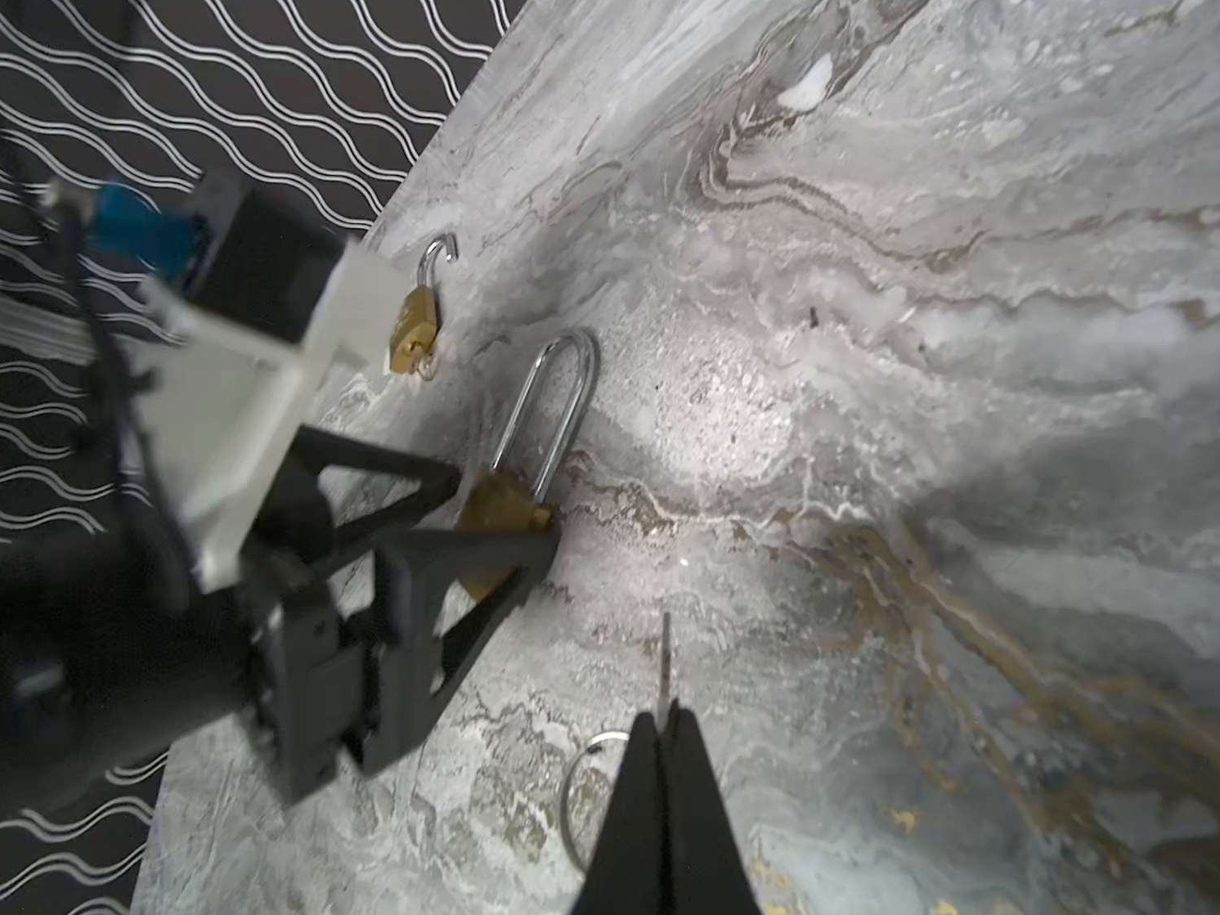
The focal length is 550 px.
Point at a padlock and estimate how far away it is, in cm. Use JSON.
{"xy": [416, 329], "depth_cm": 36.6}
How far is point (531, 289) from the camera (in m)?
0.298
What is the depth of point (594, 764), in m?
0.181
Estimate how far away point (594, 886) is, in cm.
6.1
